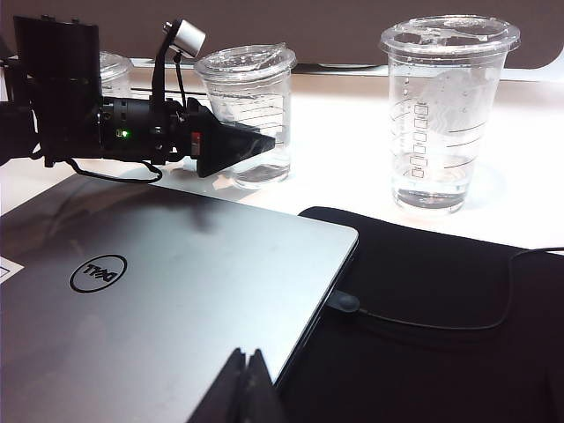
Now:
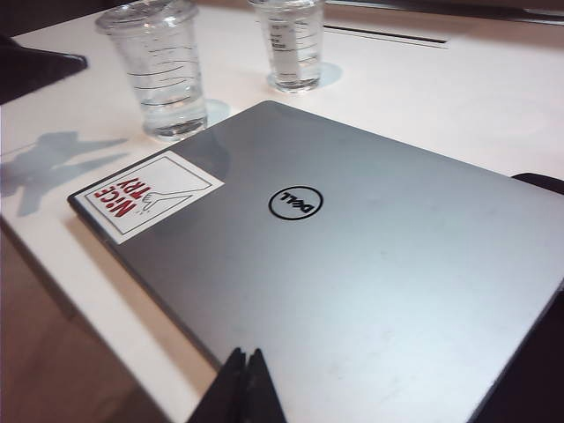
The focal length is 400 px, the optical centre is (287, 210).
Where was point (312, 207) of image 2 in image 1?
[115, 275]
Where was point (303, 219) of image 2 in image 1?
[103, 289]
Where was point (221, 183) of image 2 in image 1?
[21, 267]
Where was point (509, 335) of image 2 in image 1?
[276, 357]
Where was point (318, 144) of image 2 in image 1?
[129, 210]
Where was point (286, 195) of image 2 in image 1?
[90, 267]
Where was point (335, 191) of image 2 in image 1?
[142, 255]
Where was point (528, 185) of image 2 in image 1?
[304, 220]
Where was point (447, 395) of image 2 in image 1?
out of view
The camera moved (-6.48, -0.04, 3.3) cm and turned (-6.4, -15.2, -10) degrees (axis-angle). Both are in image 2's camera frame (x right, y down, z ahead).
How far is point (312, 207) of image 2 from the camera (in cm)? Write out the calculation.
In image 1: (115, 275)
Lens distortion: small
Corrected for the turn = (115, 275) rotated by (6.4, 15.2, 10) degrees = (227, 207)
Shift in x = 227 - 312 = -85 px
Pixels from centre = 227 - 287 = -60 px
Depth = (focal length × move right - pixels from centre × move ahead) / shift = (400 × (-6.48) - (-60) × 3.3) / (-85) = (-2592 - (-198)) / (-85) = -2394 / (-85) = 28.2 cm
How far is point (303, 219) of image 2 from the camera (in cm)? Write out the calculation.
In image 1: (103, 289)
Lens distortion: small
Corrected for the turn = (103, 289) rotated by (6.4, 15.2, 10) degrees = (215, 218)
Shift in x = 215 - 303 = -88 px
Pixels from centre = 215 - 287 = -72 px
Depth = (focal length × move right - pixels from centre × move ahead) / shift = (400 × (-6.48) - (-72) × 3.3) / (-88) = (-2592 - (-237.6)) / (-88) = -2354.4 / (-88) = 26.8 cm
